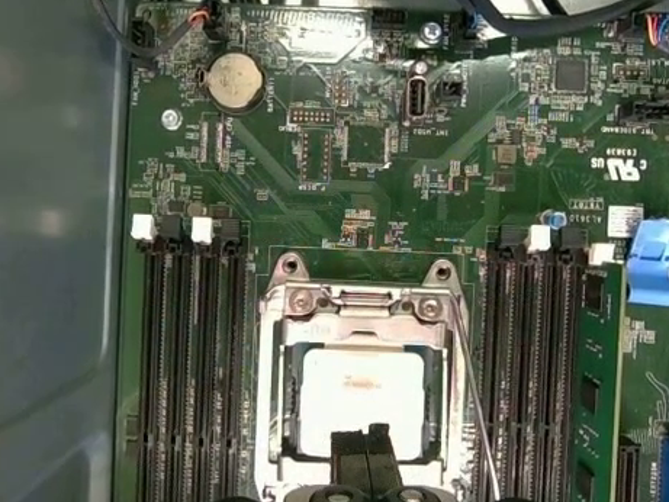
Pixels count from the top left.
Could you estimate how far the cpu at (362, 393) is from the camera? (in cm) Roughly 20.6 cm.
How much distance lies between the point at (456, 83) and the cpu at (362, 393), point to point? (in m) About 0.114 m, straight-line.
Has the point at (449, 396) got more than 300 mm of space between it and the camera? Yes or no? No
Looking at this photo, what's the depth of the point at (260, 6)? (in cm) Somewhere near 20.8 cm.
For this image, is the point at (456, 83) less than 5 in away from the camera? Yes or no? No
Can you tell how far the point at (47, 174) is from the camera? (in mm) Roughly 161 mm from the viewpoint.
